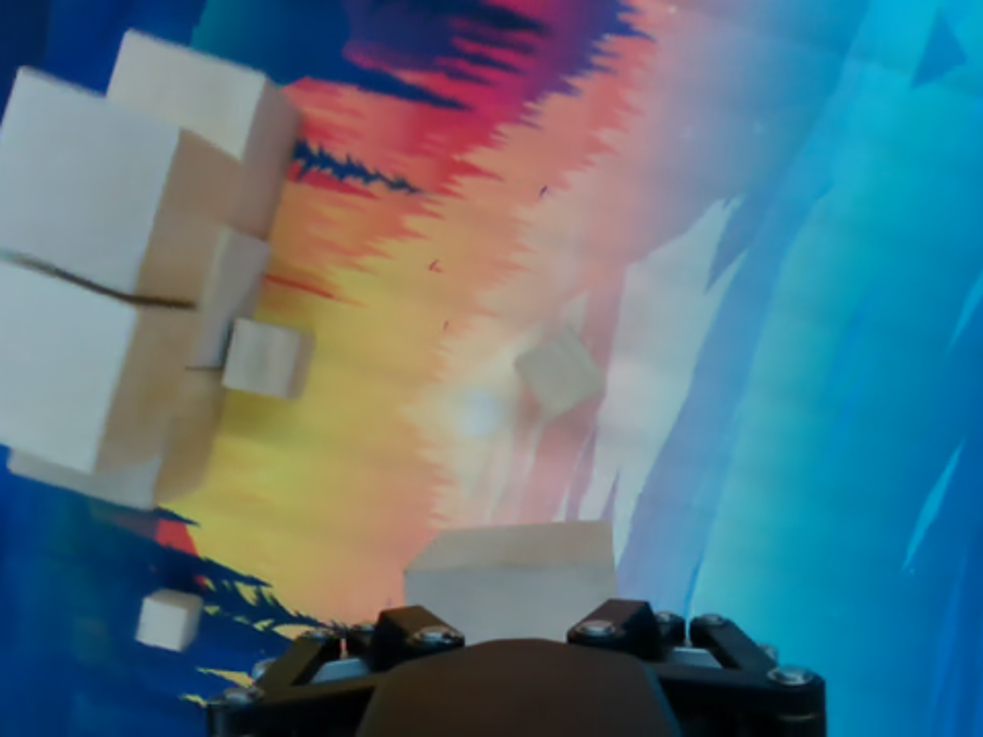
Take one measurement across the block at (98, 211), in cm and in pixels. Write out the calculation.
Actual size ≈ 5.9 cm
Opposite edges: (75, 274), (136, 111)
Size in pixels = √((136 - 75)² + (274 - 111)²) = 174 px
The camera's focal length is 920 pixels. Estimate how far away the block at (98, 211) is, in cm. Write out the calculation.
Depth = focal length · actual size / size in pixels = 920 · 5.9 / 174 = 31.2 cm
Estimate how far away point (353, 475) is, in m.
0.438
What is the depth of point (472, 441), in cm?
43.6
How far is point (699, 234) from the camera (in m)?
0.429
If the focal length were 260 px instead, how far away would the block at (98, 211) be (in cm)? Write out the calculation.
Depth = focal length · actual size / size in pixels = 260 · 5.9 / 174 = 8.8 cm
